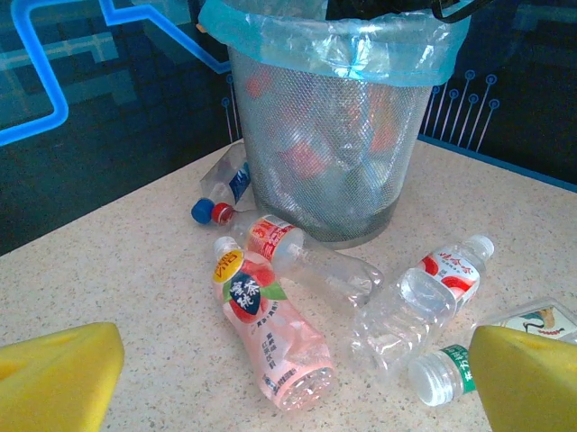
Question: Measure the red-labelled bottle at (297, 253) to the blue-capped bottle at (226, 184), straight line. (Unit: millimetres)
Answer: 169 mm

Question: In three-dimensional space, how far apart are the surface at (394, 247) and the surface at (9, 306)? (Unit: millimetres)
Answer: 487 mm

Question: Between the red-labelled bottle at (297, 253) and the blue-capped bottle at (226, 184), which is nearer the lens?
Answer: the red-labelled bottle

Question: Give the depth of the surface at (520, 145) relative to the camera. (Unit: millimetres)
Answer: 623 mm

Question: i need the depth for the surface at (39, 39)
(Unit: millimetres)
Answer: 417 mm

Question: Is the surface at (490, 409) farther from the camera than the surface at (394, 247), or is it the other way around?
Answer: the surface at (394, 247)

Question: Which of the surface at (9, 306) and the surface at (182, 217) is the camera farther from?
Answer: the surface at (182, 217)

